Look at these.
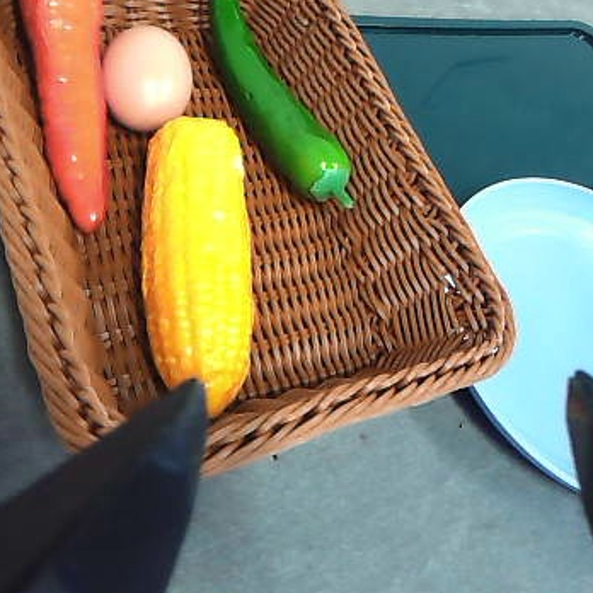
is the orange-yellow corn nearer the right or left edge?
left
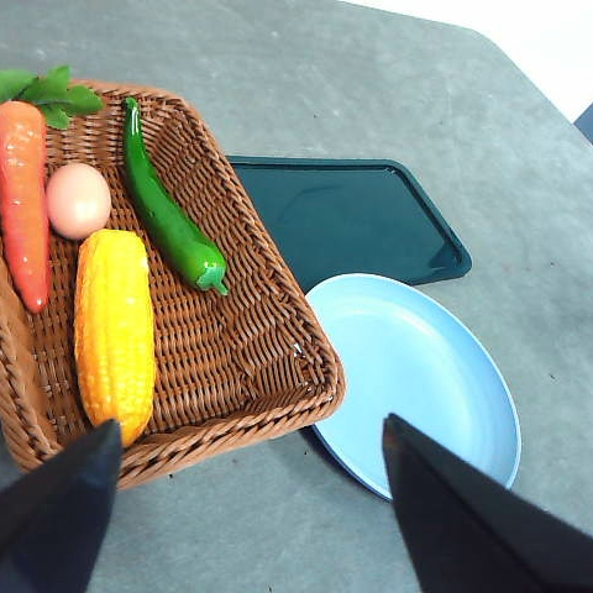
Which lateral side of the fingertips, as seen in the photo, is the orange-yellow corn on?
left
